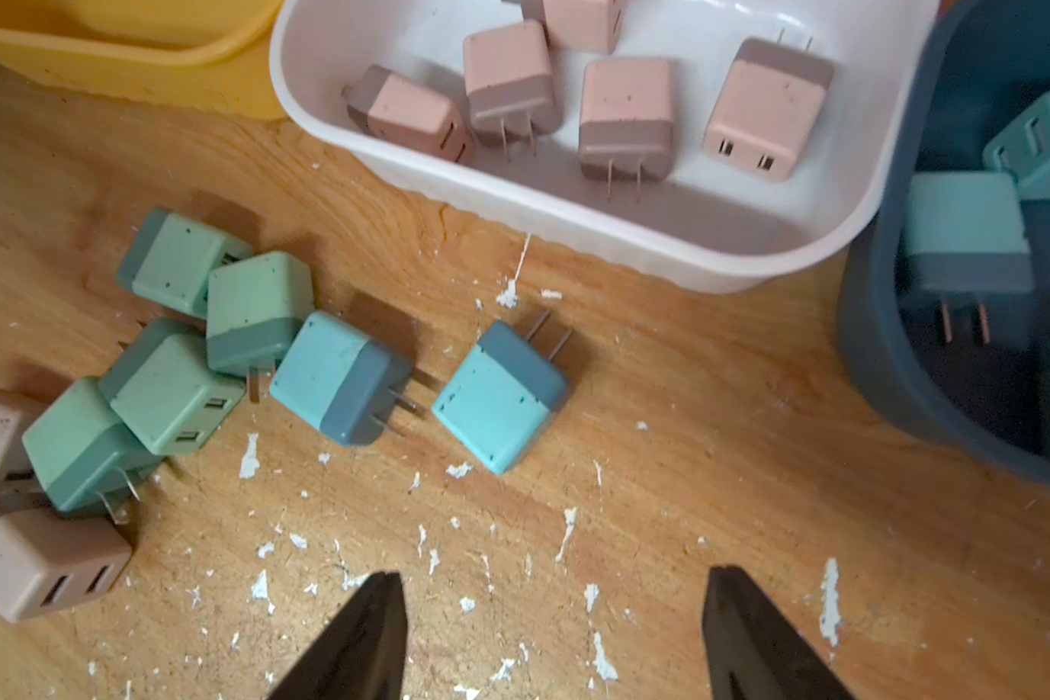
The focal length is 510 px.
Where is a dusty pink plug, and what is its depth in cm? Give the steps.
Pixel: (770, 101)
Edges: (721, 89), (812, 126)
Span in pixels = sqrt((812 - 721)^2 + (126 - 89)^2) = 98 px
Actual span ≈ 4.0 cm
Depth = focal length * actual span / span in pixels = 510 * 4.0 / 98 = 20.8 cm
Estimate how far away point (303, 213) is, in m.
0.27
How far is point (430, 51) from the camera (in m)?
0.28
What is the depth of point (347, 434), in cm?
21.1
